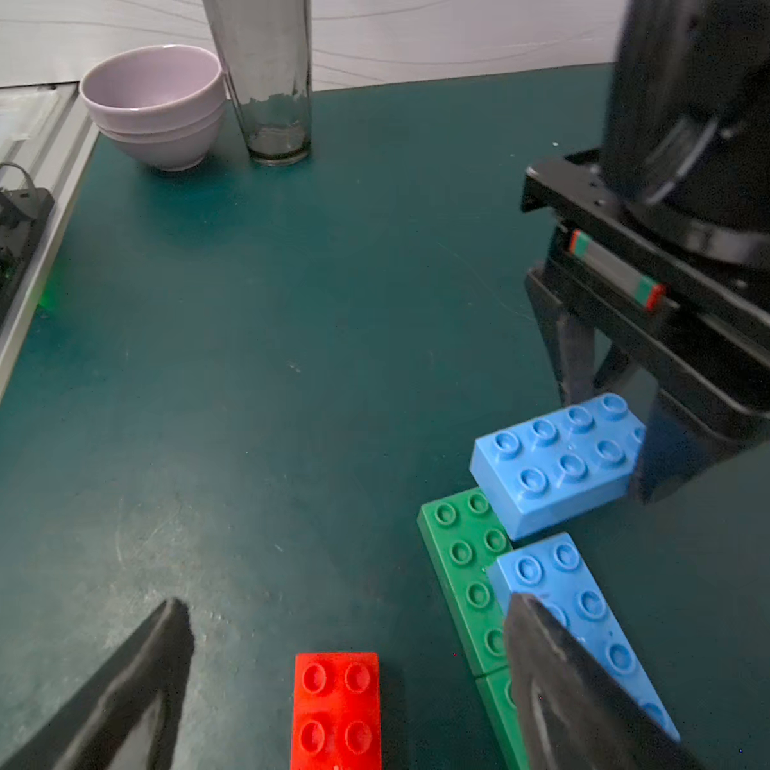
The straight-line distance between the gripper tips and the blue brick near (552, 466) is 11 centimetres.
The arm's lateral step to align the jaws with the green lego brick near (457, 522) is 5 centimetres to the right.
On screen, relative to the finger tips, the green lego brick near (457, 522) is higher.
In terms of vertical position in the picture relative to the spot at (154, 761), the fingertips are further up.
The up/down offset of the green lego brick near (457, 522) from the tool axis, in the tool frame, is 5 centimetres down.
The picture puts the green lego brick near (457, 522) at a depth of 20 centimetres.
